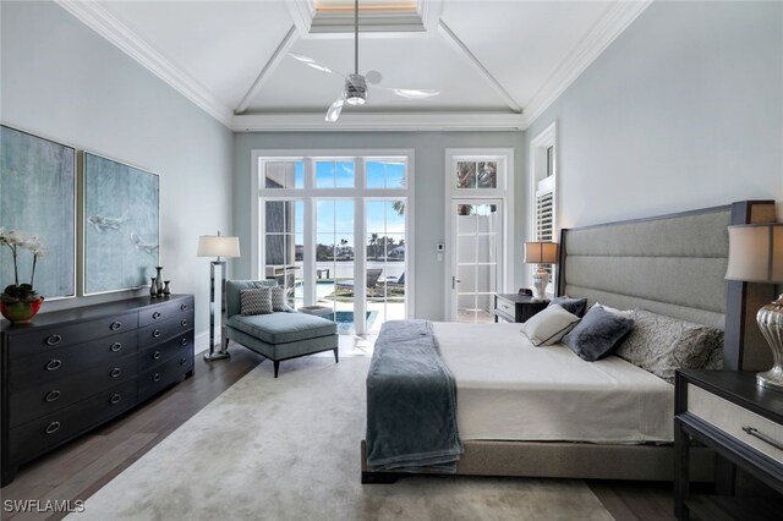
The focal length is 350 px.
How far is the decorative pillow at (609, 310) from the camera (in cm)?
252.6
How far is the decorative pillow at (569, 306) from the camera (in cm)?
308.6
